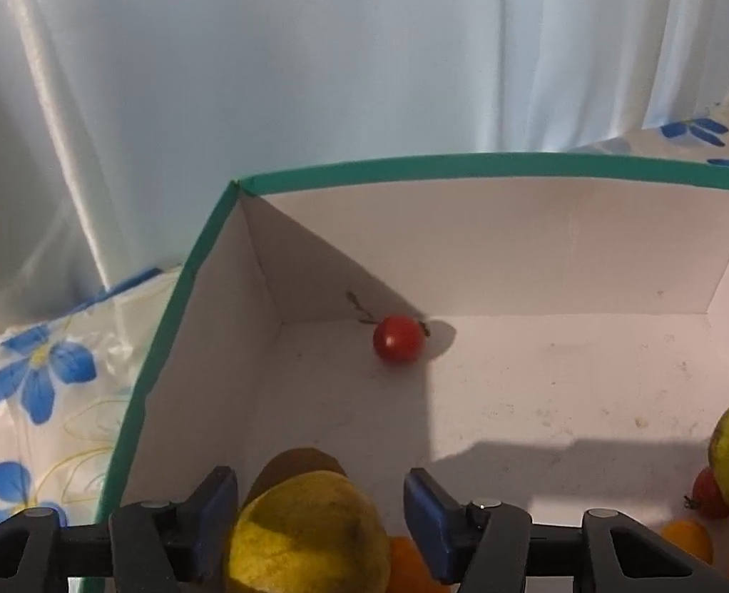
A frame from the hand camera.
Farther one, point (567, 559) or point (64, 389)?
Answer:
point (64, 389)
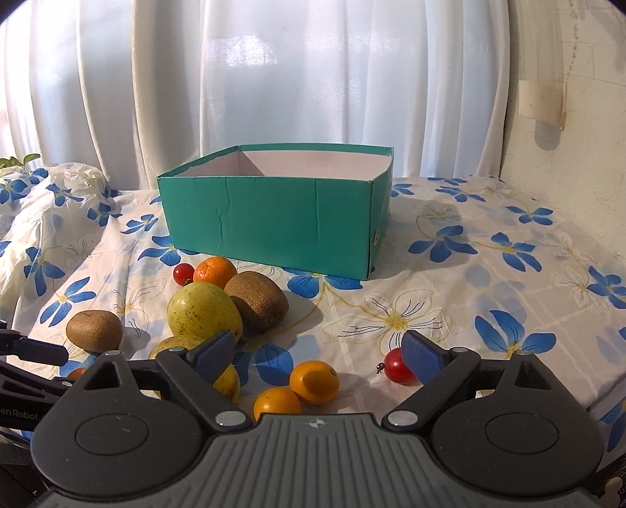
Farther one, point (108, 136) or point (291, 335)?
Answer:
point (108, 136)
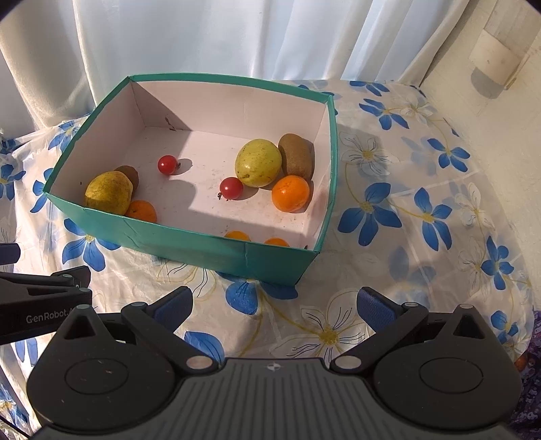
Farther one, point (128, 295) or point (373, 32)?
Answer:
point (373, 32)
